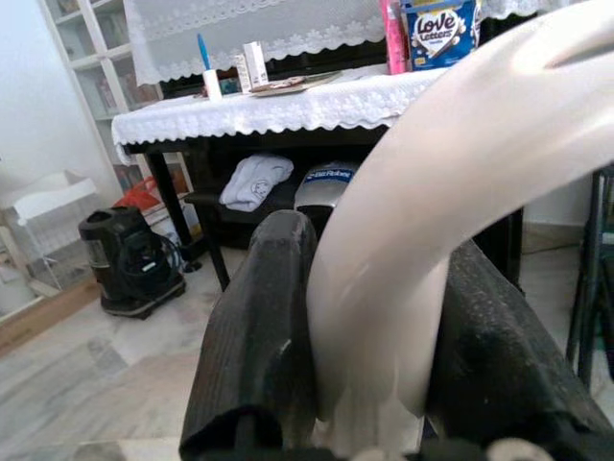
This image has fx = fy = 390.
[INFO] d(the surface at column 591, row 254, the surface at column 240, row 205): 34 inches
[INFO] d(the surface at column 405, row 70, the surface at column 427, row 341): 40 inches
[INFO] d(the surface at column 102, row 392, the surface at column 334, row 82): 45 inches
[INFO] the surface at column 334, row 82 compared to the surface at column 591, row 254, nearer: the surface at column 591, row 254
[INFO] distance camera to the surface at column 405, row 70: 38 inches
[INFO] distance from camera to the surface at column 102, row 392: 45 inches
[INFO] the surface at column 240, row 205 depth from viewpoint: 45 inches
